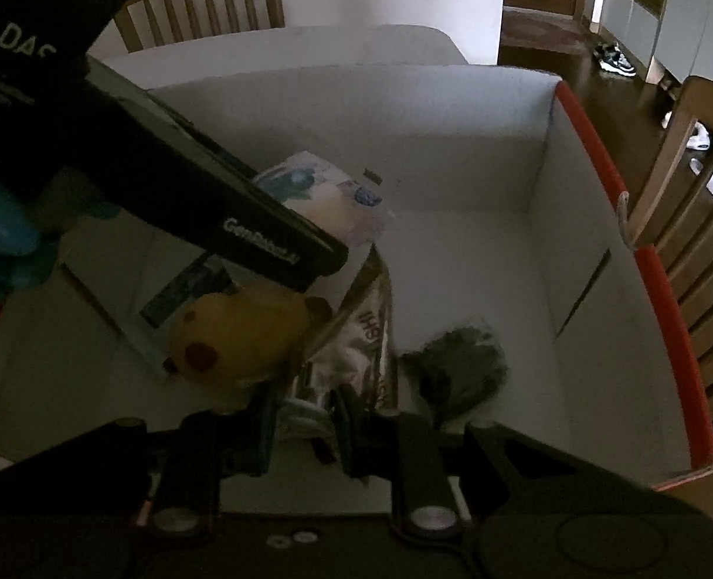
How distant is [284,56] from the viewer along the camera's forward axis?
444 millimetres

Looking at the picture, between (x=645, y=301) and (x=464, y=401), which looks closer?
(x=645, y=301)

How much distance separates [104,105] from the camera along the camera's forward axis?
86 mm

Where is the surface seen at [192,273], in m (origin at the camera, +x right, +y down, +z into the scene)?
(-0.100, -0.010, 0.253)

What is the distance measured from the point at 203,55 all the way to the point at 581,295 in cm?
49.9

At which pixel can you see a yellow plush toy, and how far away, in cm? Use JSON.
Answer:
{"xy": [240, 339], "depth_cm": 19.3}

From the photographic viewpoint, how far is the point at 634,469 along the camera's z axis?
0.14m

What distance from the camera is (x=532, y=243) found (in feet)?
0.89

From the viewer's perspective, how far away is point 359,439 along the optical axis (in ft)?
0.34

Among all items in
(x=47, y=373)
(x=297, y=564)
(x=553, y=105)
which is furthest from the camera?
(x=553, y=105)

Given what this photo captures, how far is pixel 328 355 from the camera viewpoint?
170mm

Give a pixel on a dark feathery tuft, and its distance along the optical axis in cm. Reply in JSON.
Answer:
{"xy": [457, 366], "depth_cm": 20.4}

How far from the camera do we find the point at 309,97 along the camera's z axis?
223 millimetres

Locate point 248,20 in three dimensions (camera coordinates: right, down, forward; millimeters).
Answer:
(-268, -720, 985)

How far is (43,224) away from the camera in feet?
0.35

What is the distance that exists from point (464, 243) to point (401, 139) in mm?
77

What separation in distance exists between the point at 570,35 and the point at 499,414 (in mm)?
2719

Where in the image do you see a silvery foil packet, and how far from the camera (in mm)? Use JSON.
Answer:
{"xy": [363, 336], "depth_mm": 173}

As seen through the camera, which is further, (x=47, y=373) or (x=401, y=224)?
(x=401, y=224)

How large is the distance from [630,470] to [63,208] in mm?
219
